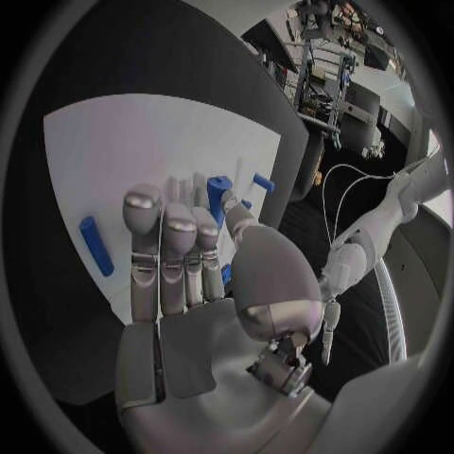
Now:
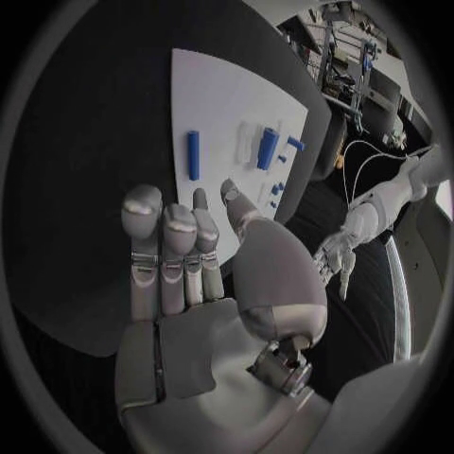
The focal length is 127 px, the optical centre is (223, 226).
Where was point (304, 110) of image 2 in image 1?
[276, 137]
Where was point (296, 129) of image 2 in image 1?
[265, 162]
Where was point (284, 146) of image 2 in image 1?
[248, 188]
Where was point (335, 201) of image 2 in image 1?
[315, 217]
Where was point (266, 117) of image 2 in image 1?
[214, 160]
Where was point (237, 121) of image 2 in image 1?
[163, 181]
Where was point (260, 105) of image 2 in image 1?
[202, 146]
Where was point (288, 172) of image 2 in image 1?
[259, 211]
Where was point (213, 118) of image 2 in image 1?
[119, 191]
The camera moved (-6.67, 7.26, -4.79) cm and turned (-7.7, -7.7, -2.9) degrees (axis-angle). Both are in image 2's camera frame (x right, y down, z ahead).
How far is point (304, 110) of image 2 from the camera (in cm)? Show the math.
In image 1: (276, 137)
Lens distortion: too large to triangulate
Depth ≈ 25.5 cm
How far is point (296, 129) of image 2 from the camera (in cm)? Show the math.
In image 1: (265, 162)
Lens distortion: too large to triangulate
Depth ≈ 27.7 cm
